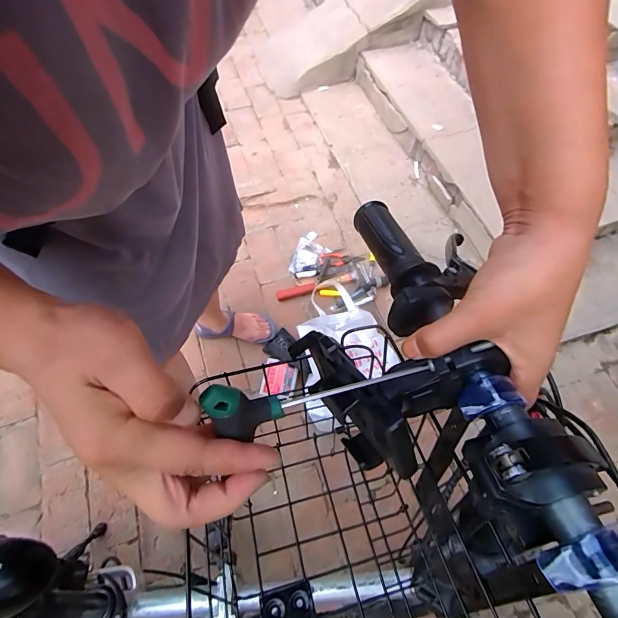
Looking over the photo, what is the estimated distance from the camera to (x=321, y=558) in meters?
0.942

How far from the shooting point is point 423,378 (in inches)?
9.55

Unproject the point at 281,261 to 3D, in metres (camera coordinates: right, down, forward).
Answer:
(-0.101, -0.179, 1.418)

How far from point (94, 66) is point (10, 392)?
135.5cm

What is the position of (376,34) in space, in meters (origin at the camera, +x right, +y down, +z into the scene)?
(0.328, -1.331, 1.847)

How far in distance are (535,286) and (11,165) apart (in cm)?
28.7

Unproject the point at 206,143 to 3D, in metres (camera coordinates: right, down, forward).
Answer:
(-0.150, -0.243, 0.561)

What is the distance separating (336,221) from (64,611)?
4.371 feet

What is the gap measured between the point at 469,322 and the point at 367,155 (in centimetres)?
161.5

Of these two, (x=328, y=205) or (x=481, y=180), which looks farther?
(x=328, y=205)

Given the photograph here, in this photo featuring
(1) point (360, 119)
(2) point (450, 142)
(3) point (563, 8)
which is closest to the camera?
(3) point (563, 8)

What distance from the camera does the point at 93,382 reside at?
0.162 metres

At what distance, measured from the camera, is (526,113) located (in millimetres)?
220

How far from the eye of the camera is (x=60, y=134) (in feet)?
0.659

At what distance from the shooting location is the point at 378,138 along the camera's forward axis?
175.2 centimetres

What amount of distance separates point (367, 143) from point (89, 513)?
1.709 meters

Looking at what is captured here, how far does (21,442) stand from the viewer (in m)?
1.126

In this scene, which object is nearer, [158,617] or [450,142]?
[158,617]

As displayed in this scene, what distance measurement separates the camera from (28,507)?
1.026 m

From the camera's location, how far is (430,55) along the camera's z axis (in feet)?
6.043

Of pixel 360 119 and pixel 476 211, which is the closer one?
pixel 476 211

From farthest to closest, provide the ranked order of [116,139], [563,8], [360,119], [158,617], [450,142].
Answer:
[360,119]
[450,142]
[158,617]
[116,139]
[563,8]

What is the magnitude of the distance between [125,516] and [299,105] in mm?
1837
